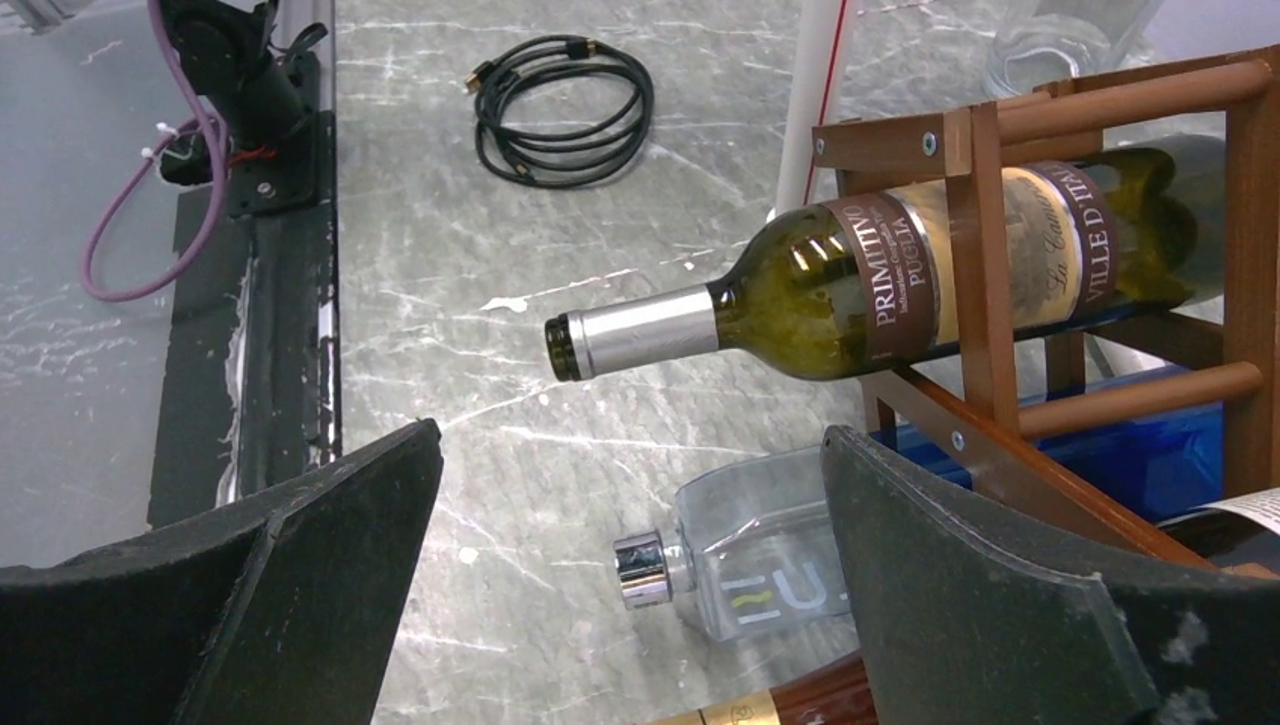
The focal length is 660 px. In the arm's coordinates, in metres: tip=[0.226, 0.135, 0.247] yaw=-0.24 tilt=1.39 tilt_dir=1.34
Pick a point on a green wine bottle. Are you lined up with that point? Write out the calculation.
Green wine bottle: pixel (833, 298)
Going straight down, the gripper lands at: (662, 586)
Error right in the picture: about 0.071 m
Error up in the picture: about 0.085 m
Picture right, in the arm's axes = (cos(yaw), sin(yaw)) = (cos(-0.24), sin(-0.24)) = (0.971, -0.238)
Picture up, in the arm's axes = (-sin(yaw), cos(yaw)) = (0.238, 0.971)
Move = error right * picture right + error up * picture up = 0.071 * (0.971, -0.238) + 0.085 * (0.238, 0.971) = (0.089, 0.066) m
Target = tip + move = (0.226, 0.135) + (0.089, 0.066) = (0.315, 0.201) m
Distance to move = sqrt(0.089^2 + 0.066^2) = 0.111 m
Lined up (within 0.02 m)? 0.111 >= 0.02, so no
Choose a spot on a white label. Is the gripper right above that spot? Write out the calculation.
White label: pixel (1241, 505)
Going straight down, the gripper lands at: (662, 586)
Error right in the picture: about 0.194 m
Error up in the picture: about 0.007 m
Picture right, in the arm's axes = (cos(yaw), sin(yaw)) = (cos(-0.24), sin(-0.24)) = (0.971, -0.238)
Picture up, in the arm's axes = (-sin(yaw), cos(yaw)) = (0.238, 0.971)
Move = error right * picture right + error up * picture up = 0.194 * (0.971, -0.238) + 0.007 * (0.238, 0.971) = (0.190, -0.039) m
Target = tip + move = (0.226, 0.135) + (0.190, -0.039) = (0.416, 0.096) m
Distance to move = sqrt(0.190^2 + (-0.039)^2) = 0.194 m
Lined up (within 0.02 m)? 0.194 >= 0.02, so no
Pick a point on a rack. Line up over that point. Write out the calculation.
Rack: pixel (953, 144)
Going straight down, the gripper lands at: (662, 586)
Error right in the picture: about 0.100 m
Error up in the picture: about 0.104 m
Picture right, in the arm's axes = (cos(yaw), sin(yaw)) = (cos(-0.24), sin(-0.24)) = (0.971, -0.238)
Picture up, in the arm's axes = (-sin(yaw), cos(yaw)) = (0.238, 0.971)
Move = error right * picture right + error up * picture up = 0.100 * (0.971, -0.238) + 0.104 * (0.238, 0.971) = (0.122, 0.077) m
Target = tip + move = (0.226, 0.135) + (0.122, 0.077) = (0.348, 0.212) m
Distance to move = sqrt(0.122^2 + 0.077^2) = 0.144 m
Lined up before the move (within 0.02 m)? 0.144 >= 0.02, so no
